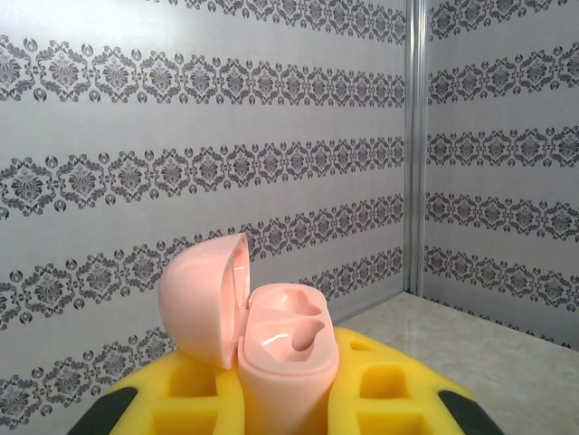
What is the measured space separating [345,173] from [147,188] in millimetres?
402

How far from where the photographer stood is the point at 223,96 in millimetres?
562

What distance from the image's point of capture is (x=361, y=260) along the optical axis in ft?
2.657

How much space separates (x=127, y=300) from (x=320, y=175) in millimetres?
410

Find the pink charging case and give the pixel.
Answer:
[288,362]

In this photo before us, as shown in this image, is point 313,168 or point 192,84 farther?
point 313,168

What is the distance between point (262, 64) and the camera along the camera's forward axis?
1.955 feet

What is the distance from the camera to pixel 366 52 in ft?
2.408

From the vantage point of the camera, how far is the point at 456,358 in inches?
23.47

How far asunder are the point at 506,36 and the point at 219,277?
815 millimetres

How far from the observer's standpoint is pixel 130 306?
519 millimetres

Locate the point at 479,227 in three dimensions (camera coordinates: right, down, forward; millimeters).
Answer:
(424, 14, 766)

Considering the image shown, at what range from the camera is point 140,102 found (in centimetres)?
49.2

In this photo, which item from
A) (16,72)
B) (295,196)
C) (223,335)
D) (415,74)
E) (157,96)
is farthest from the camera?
(415,74)

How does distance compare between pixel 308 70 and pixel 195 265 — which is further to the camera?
pixel 308 70

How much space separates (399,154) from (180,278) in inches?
33.10

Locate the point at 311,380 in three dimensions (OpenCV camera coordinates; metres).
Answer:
(0.005, 0.029, 0.065)

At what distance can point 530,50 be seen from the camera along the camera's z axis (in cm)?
63.4
